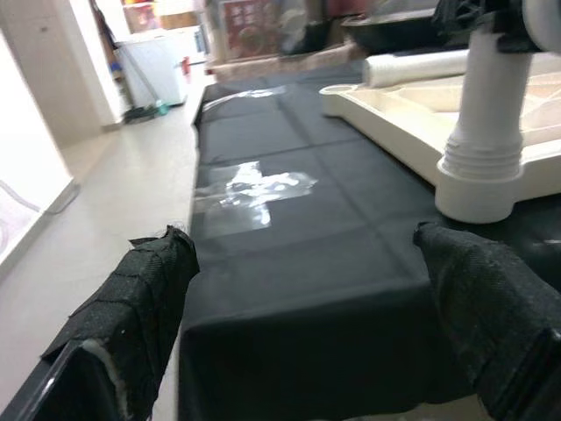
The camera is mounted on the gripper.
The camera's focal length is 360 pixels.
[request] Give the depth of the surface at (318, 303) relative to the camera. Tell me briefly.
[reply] I'd estimate 21.8 cm.
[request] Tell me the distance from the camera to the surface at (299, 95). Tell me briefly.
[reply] Approximately 67.7 cm.
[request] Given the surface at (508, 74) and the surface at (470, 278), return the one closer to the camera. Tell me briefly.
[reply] It looks like the surface at (470, 278) is nearer.
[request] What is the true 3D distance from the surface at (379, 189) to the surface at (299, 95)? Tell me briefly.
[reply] ~40.6 cm
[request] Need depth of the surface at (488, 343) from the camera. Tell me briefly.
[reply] Approximately 7.1 cm.
